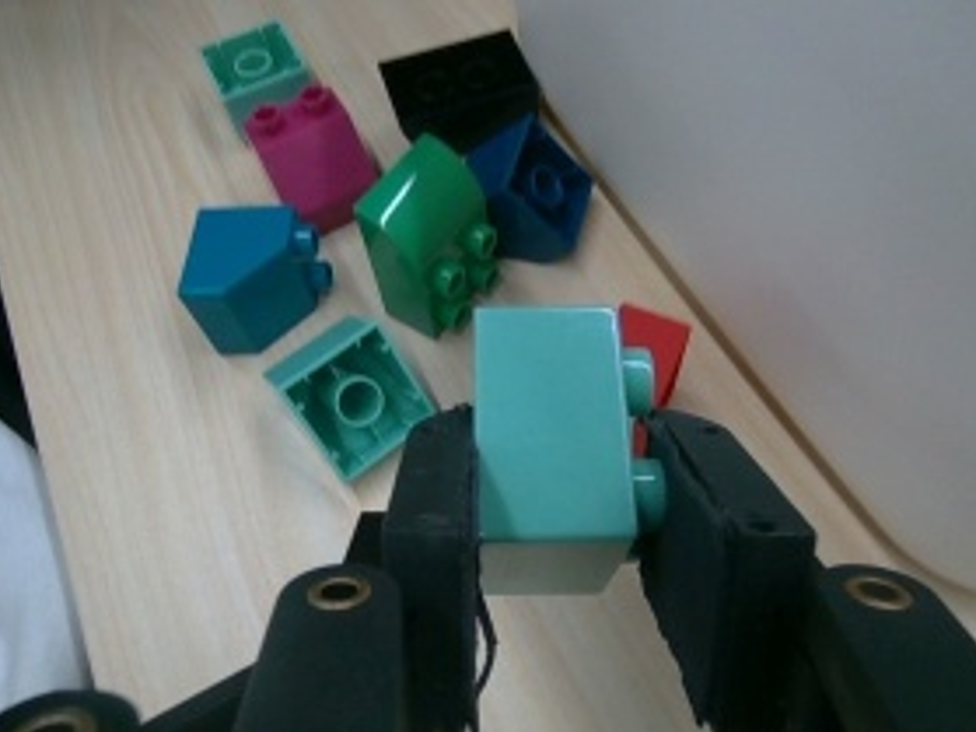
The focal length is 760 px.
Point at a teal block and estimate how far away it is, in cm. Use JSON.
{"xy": [257, 64], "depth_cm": 27.1}
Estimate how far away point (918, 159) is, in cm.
12.9
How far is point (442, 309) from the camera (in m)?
0.22
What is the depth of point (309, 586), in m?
0.07
